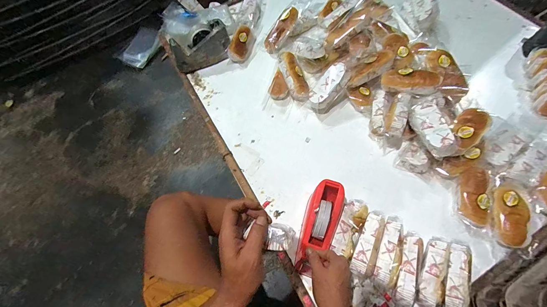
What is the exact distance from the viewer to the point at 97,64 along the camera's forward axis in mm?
1426

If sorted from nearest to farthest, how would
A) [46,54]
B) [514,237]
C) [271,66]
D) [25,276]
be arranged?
[514,237]
[271,66]
[25,276]
[46,54]

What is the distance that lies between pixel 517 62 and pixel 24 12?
1947 mm

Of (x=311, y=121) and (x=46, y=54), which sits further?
(x=46, y=54)

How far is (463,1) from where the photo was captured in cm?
96.6

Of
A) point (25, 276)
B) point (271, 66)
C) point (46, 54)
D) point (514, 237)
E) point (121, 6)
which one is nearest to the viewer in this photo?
point (514, 237)

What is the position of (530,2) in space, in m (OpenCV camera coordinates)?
(1.396, -0.819, 1.336)

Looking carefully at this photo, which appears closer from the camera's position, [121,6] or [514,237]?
[514,237]

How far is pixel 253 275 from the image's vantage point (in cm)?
30.9

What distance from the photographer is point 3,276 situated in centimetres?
91.6

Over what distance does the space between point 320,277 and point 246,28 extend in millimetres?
820

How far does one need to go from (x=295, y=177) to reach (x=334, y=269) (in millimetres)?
282

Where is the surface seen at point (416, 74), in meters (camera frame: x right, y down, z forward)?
(0.374, -0.207, 0.645)

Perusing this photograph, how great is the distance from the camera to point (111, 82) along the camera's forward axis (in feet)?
4.021

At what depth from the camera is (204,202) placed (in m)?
0.585

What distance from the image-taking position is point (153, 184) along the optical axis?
3.248 feet

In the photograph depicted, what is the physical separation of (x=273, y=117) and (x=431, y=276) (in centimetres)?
54.5

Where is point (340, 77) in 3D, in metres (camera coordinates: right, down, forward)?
(0.190, -0.215, 0.698)

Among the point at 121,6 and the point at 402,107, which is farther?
the point at 121,6

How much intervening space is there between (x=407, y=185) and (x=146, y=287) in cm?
63.6

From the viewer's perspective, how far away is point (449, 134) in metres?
0.560

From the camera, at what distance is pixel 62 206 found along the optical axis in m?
1.011

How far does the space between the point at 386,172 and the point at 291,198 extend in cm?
26.3
